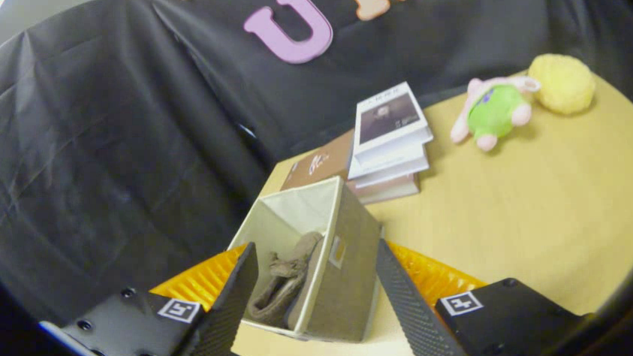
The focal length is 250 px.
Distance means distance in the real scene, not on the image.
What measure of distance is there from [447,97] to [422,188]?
0.48 metres

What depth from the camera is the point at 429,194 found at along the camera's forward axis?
0.45 meters

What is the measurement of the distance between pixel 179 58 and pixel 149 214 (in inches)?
29.23

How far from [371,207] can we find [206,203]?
0.68m

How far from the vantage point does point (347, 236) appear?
34.2 centimetres

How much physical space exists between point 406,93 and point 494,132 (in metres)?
0.29

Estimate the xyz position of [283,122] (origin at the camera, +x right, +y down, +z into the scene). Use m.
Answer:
(-0.148, -0.279, 1.059)

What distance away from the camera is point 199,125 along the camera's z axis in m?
0.93

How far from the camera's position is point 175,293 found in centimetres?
8.4

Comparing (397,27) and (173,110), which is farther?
(173,110)

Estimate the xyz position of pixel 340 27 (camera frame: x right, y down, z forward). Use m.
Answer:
(0.079, -0.565, 0.665)

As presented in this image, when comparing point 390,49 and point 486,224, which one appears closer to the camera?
point 486,224

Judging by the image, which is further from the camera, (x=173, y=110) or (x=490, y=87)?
(x=173, y=110)

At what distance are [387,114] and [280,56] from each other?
0.52 metres

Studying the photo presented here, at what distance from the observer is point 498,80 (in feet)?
1.22

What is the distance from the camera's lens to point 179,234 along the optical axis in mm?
789

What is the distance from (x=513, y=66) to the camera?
550 mm

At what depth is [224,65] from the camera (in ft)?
2.93

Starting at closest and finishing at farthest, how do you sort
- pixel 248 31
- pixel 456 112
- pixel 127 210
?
1. pixel 456 112
2. pixel 127 210
3. pixel 248 31

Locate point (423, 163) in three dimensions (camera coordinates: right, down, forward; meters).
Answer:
(0.207, -0.029, 0.444)

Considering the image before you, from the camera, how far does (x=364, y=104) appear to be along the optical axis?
0.70m

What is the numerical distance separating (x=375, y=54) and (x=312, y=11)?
0.902 feet

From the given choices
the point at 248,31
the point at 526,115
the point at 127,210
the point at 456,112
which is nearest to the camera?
the point at 526,115
